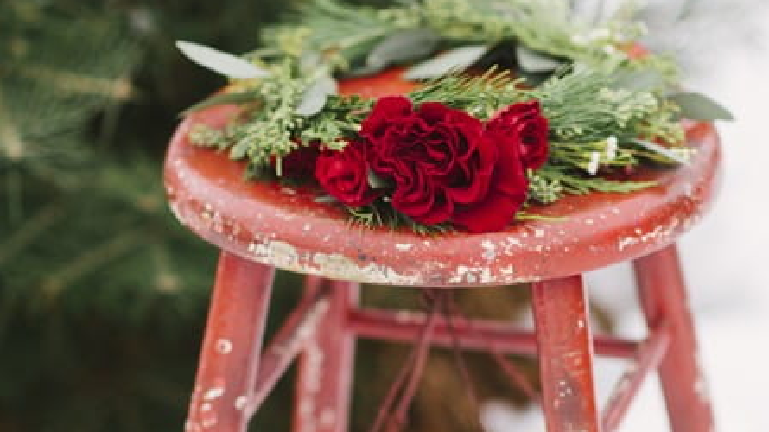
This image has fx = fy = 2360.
Operator: What's the overall length of the red carnation @ [444, 163]? [metres] Just the number.
Robot: 0.10
Operator: Whats the length of the round stool seat
[metres] Just the number.
Robot: 0.29
Operator: If I drew a straight line from the flower crown @ [448, 104] to the red carnation @ [444, 163], how long would it be? [metres] Just the number.
Robot: 0.09
Operator: Depth to the flower crown, please. [metres] Just the number.
Robot: 1.36
Operator: What's the distance to the round stool seat from the camera position? [metres] Just the number.
Robot: 1.28
